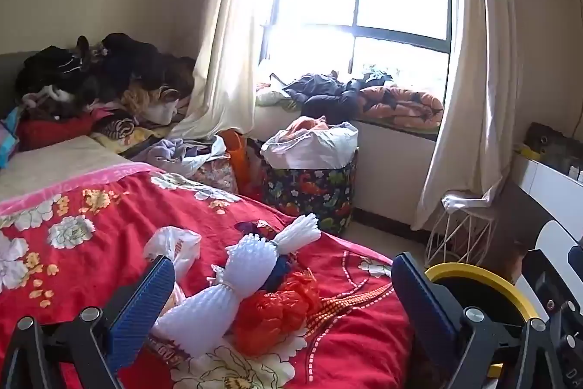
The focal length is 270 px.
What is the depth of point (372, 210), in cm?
162.8
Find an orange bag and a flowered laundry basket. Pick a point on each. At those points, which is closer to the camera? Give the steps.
Orange bag: at (236, 158), depth ≈ 170.0 cm
Flowered laundry basket: at (310, 183), depth ≈ 129.2 cm
Compare the depths: 129.2 < 170.0
Closer: flowered laundry basket
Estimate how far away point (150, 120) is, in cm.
158.9
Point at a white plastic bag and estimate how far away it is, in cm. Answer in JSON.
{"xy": [174, 242], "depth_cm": 32.9}
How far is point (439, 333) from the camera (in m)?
0.065
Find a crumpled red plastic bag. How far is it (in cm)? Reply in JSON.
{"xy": [275, 314], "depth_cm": 25.7}
